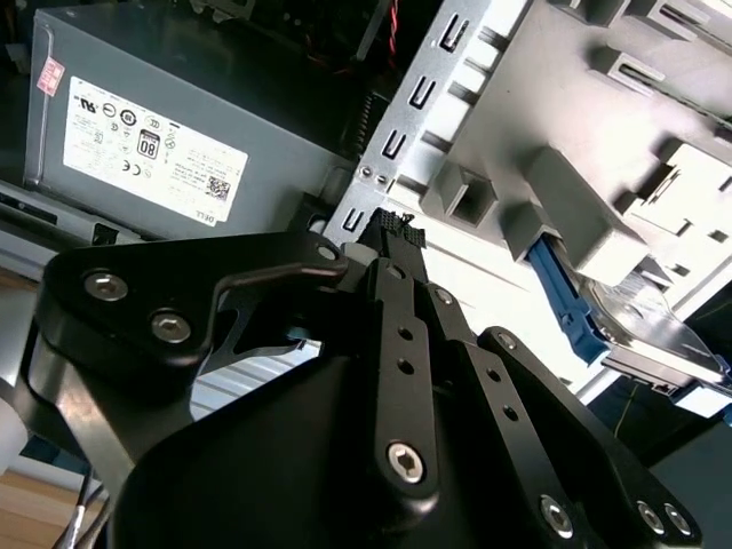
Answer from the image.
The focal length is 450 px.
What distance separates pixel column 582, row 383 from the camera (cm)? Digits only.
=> 48.0
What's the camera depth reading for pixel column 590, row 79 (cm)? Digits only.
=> 31.3
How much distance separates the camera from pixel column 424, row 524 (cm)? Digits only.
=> 6.4
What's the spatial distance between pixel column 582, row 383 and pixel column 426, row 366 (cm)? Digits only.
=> 46.1
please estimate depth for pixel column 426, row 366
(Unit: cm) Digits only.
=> 8.8
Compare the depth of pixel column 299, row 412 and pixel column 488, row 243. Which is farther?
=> pixel column 488, row 243
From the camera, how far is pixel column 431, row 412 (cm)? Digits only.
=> 7.6
